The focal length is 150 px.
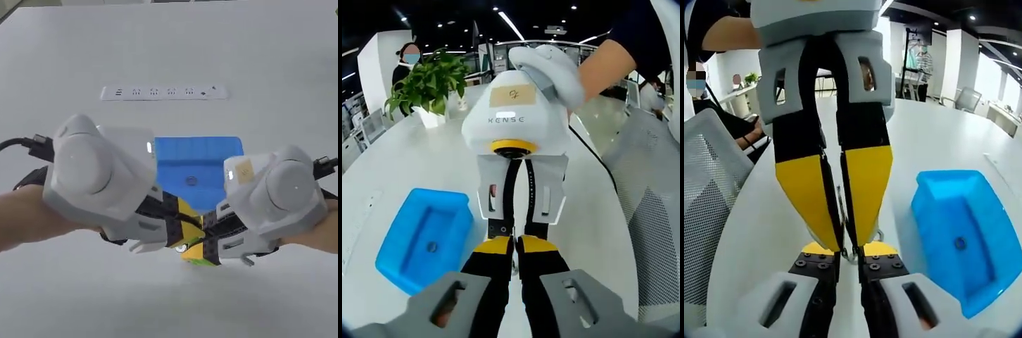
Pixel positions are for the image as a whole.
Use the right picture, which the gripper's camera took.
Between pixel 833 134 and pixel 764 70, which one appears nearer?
pixel 764 70

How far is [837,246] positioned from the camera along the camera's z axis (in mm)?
61

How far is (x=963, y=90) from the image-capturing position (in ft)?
5.596

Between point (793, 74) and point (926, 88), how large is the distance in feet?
8.952

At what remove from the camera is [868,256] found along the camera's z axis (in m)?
0.080

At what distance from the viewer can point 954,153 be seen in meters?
0.290

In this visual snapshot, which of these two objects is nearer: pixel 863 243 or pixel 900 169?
pixel 863 243

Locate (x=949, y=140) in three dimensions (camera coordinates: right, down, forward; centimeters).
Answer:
(26.0, -7.8, 33.8)

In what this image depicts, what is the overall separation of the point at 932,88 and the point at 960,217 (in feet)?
14.940

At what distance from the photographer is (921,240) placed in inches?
5.82

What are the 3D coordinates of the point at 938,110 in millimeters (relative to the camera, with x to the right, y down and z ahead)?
(396, -271, 563)

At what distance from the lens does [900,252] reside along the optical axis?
0.459 ft

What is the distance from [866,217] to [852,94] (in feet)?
0.187

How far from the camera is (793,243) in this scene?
14.4cm

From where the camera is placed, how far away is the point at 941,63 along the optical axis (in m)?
2.830

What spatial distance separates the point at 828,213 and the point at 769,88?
70mm

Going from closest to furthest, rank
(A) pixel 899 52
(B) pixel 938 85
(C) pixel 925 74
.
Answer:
(C) pixel 925 74, (A) pixel 899 52, (B) pixel 938 85

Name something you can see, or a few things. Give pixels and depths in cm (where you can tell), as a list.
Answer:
- washer [960,243]: 13.4 cm
- tweezers [840,204]
- grey mesh chair [688,204]
